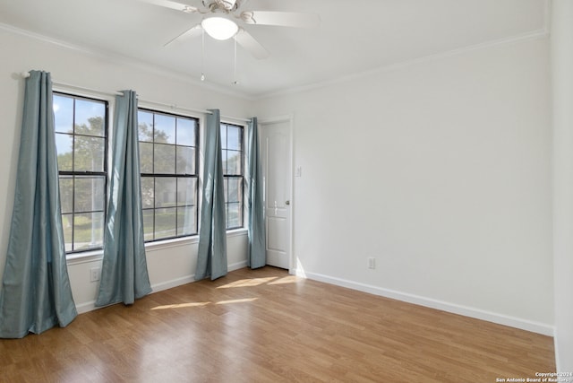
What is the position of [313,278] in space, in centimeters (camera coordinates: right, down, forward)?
(37, 117, 430)

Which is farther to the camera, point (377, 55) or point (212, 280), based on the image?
point (212, 280)

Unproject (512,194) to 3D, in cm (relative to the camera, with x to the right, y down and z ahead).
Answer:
(205, 2, 288)

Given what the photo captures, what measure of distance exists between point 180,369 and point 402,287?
7.98 ft

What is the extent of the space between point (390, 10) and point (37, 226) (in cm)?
343

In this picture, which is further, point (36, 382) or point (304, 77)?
point (304, 77)

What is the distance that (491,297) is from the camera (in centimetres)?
299

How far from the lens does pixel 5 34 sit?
2711 mm

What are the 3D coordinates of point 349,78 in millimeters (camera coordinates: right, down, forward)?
(776, -1386, 3902)

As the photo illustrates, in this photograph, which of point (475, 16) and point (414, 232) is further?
point (414, 232)

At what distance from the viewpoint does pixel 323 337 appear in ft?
8.83

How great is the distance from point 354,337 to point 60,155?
126 inches

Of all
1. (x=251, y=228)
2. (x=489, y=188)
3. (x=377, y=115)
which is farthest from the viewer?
(x=251, y=228)

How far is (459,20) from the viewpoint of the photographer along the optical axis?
2588mm

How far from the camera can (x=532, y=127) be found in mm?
2779

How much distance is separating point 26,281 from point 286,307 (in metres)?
2.33

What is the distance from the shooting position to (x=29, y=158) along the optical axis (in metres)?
2.71

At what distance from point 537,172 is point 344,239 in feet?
6.75

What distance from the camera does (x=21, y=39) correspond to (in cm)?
279

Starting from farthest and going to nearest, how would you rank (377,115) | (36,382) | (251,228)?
1. (251,228)
2. (377,115)
3. (36,382)

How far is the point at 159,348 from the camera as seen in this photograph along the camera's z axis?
98.7 inches

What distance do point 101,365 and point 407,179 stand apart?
3224 mm

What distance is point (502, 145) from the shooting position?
9.58 ft
